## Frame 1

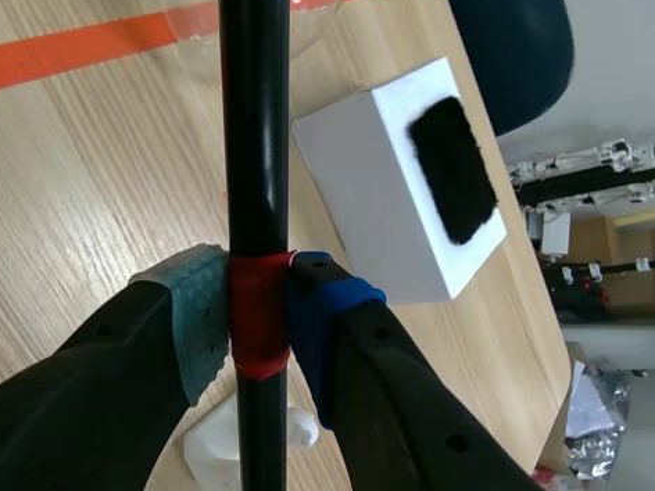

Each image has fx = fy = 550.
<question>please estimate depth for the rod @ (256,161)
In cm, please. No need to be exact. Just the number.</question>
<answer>11</answer>
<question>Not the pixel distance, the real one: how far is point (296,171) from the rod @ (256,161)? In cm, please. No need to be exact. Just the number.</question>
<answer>30</answer>
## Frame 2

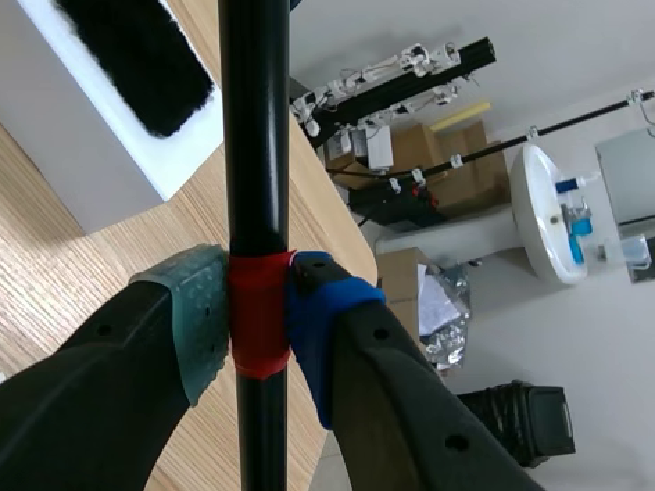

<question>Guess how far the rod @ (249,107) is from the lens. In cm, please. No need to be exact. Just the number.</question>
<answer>10</answer>
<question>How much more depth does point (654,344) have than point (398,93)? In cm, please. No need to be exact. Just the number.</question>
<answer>35</answer>
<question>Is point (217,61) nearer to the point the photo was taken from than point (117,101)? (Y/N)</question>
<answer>N</answer>
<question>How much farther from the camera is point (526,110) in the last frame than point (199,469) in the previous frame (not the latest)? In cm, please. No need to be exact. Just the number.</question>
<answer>231</answer>
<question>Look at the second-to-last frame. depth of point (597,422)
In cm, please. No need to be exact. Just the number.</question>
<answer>211</answer>
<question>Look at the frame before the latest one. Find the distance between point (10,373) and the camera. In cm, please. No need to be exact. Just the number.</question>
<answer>25</answer>
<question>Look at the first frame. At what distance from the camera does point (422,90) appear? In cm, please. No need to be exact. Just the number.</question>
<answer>39</answer>
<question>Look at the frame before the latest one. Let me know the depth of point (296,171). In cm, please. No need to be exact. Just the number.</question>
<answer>40</answer>
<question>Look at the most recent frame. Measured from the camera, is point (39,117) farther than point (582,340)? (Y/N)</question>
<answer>N</answer>
